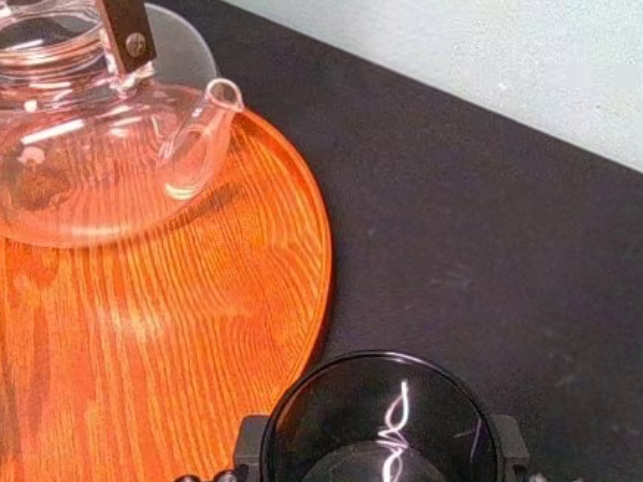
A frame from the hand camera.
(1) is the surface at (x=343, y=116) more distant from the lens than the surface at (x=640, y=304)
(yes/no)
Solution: yes
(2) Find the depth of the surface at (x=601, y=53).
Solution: 30.6 centimetres
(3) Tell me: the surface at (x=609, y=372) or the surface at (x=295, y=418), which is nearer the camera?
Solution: the surface at (x=295, y=418)
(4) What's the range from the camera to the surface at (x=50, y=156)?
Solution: 25.3 centimetres
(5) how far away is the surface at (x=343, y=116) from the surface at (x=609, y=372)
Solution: 22.2 centimetres
